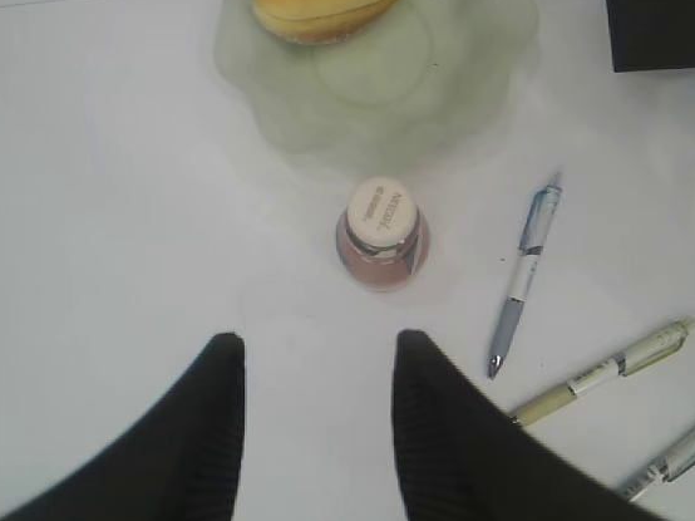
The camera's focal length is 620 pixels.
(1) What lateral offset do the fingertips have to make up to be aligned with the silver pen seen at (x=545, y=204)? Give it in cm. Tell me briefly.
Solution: That's 15.9 centimeters to the right.
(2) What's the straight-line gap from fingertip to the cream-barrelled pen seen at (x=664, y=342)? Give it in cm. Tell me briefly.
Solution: 36.5 centimeters in a straight line.
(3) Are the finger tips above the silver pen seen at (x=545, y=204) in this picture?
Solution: No.
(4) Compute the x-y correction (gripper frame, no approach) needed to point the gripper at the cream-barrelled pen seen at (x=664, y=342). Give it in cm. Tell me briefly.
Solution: Shift 22.6 centimeters to the right and 14.8 centimeters down.
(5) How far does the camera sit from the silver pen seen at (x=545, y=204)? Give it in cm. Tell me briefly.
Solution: Looks like 42.5 centimeters.
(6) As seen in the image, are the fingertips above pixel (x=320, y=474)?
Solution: Yes.
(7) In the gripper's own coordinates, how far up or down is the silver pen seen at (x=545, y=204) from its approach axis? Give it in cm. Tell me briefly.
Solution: It's 7.3 centimeters down.
